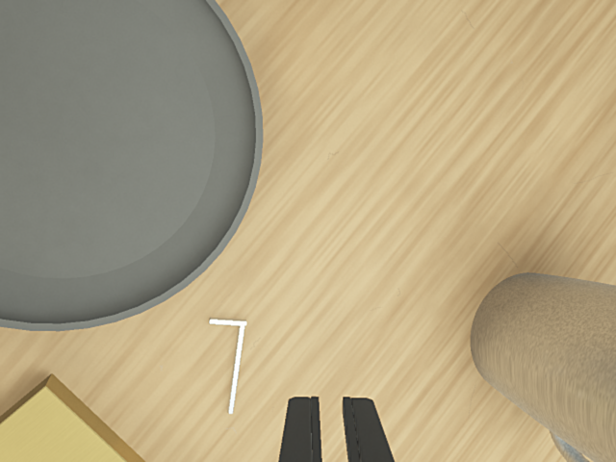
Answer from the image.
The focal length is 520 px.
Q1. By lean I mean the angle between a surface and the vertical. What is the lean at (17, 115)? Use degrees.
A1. 90

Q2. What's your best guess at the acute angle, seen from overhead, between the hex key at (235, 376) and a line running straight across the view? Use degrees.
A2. 82

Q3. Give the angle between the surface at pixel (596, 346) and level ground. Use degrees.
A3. 89

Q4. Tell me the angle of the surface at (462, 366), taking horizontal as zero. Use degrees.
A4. 0

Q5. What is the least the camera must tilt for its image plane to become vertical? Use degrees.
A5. 72

